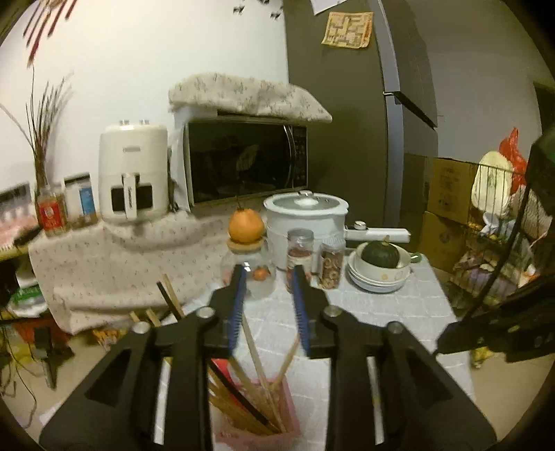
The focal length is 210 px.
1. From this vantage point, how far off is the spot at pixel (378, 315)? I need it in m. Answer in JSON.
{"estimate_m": 0.370}
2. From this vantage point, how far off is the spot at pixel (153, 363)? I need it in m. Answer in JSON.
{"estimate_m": 0.056}
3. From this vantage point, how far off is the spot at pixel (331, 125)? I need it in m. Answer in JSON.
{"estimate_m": 0.845}
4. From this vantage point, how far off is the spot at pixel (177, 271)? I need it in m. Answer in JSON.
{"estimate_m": 0.606}
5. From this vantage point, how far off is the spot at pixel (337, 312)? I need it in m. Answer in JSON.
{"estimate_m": 0.074}
